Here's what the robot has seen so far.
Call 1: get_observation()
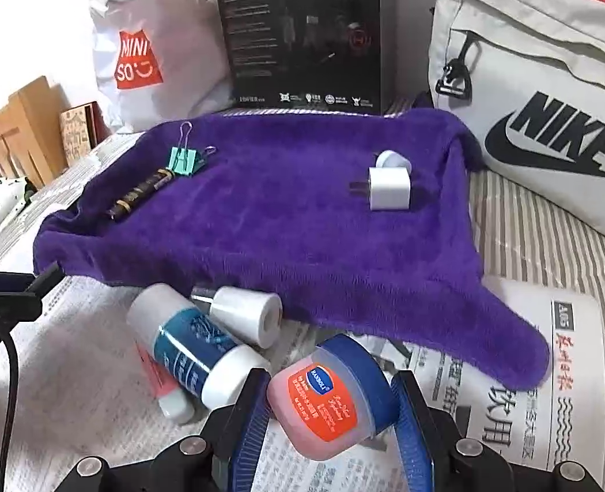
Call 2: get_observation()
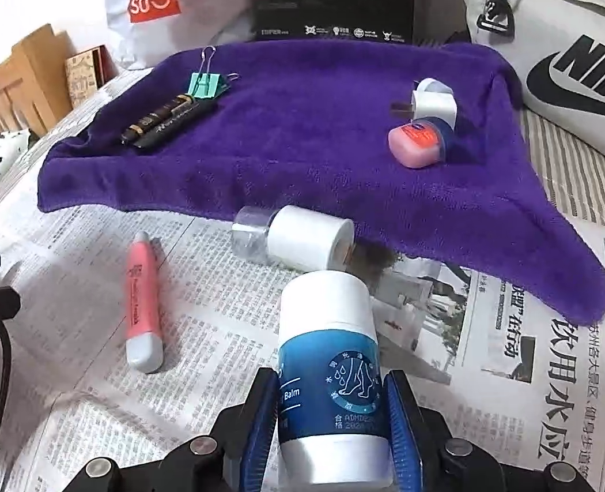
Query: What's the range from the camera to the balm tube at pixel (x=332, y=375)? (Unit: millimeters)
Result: 92
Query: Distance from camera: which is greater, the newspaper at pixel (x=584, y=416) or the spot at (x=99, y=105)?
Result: spot at (x=99, y=105)
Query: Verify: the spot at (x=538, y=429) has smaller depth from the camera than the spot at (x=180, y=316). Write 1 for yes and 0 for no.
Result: 1
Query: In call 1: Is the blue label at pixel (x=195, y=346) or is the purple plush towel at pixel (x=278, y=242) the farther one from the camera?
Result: purple plush towel
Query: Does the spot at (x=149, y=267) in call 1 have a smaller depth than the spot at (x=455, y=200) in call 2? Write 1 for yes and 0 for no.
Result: 0
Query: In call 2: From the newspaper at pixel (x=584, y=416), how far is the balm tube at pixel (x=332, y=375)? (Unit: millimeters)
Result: 116
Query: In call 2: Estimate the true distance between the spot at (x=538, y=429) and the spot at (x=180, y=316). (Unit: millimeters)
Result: 169
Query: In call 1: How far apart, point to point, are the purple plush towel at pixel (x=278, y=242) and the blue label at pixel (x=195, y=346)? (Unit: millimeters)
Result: 112
